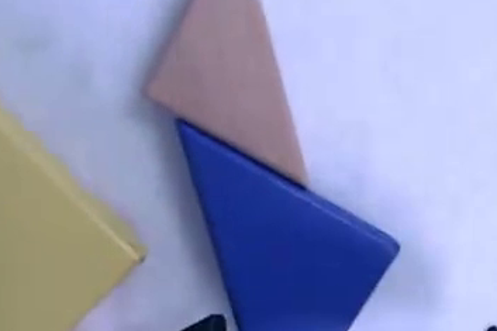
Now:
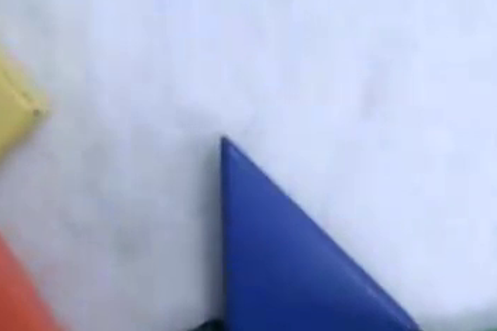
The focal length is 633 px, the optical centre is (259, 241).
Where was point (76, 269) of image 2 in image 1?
out of view
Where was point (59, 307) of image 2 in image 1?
out of view
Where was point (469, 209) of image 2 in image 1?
out of view
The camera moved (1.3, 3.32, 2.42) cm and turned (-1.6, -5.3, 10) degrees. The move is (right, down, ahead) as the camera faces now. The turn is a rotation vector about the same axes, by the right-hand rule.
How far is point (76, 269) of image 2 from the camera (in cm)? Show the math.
In image 1: out of view, so can't triangulate
Depth by eye: about 10.6 cm
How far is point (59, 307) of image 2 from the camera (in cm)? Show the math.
In image 1: out of view, so can't triangulate
Depth by eye: about 10.8 cm
